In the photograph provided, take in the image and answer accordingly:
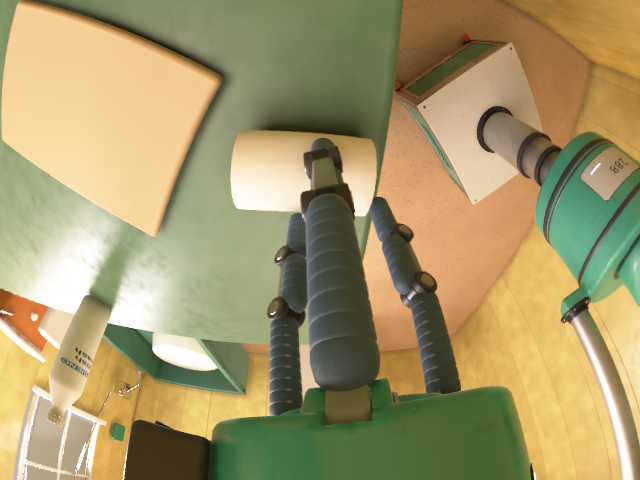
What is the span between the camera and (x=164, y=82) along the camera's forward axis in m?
0.150

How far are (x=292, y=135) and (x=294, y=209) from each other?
0.055 meters

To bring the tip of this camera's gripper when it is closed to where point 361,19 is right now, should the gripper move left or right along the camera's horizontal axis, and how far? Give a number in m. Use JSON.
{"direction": "right", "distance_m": 0.021}

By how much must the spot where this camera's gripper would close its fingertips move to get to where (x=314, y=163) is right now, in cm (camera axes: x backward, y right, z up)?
(5.8, -1.3, 1.0)

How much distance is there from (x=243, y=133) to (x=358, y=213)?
0.347ft

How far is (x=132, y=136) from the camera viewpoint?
176 millimetres

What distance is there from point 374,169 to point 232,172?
98mm

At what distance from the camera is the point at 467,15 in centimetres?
67.6

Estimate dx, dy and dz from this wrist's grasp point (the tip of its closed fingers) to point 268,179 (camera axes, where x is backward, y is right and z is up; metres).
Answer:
(0.008, -0.045, 0.015)

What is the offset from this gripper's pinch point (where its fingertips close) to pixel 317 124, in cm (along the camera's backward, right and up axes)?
(-2.7, -1.2, 7.2)

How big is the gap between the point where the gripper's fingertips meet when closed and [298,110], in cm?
8.8

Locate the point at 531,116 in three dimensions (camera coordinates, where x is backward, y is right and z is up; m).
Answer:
(-0.694, 0.858, 0.501)

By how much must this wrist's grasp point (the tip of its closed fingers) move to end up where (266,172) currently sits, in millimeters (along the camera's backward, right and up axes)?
(9, -46, 19)

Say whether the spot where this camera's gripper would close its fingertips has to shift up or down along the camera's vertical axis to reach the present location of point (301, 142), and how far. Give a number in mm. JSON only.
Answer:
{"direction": "up", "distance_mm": 42}

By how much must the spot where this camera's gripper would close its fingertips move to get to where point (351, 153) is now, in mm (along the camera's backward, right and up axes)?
(5, 12, 34)

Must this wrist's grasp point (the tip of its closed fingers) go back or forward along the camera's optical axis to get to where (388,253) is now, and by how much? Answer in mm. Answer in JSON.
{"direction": "back", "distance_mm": 27}

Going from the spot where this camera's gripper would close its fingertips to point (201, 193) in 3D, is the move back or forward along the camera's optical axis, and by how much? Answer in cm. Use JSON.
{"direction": "forward", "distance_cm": 6.6}

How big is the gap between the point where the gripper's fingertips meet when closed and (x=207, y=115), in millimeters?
136

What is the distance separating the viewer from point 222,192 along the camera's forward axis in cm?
24.1

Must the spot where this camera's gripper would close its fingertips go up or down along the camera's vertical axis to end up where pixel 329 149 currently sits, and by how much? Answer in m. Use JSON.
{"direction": "up", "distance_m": 0.019}
